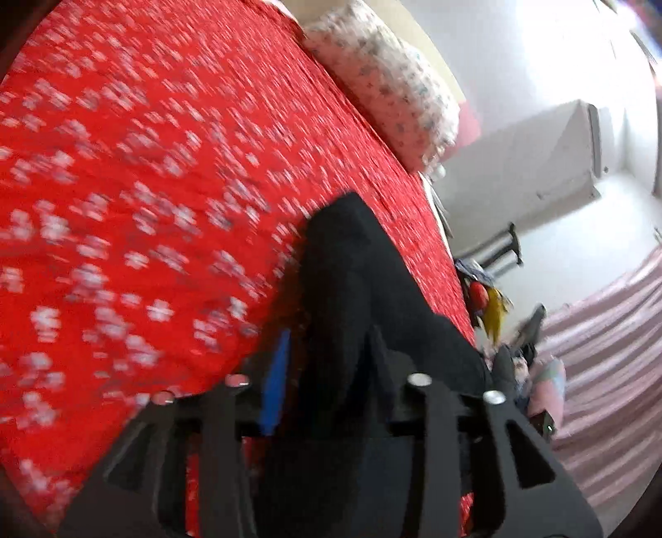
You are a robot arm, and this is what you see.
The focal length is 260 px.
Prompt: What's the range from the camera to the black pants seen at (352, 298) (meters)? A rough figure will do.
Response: 0.13 meters

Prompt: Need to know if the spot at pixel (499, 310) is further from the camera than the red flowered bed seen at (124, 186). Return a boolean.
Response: True

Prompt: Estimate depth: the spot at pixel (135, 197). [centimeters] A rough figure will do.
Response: 10 centimeters

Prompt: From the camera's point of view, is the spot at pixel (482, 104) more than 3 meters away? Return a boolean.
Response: False

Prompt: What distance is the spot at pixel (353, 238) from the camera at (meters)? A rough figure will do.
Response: 0.17 meters

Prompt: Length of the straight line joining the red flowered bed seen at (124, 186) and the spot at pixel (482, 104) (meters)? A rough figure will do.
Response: 2.00 meters

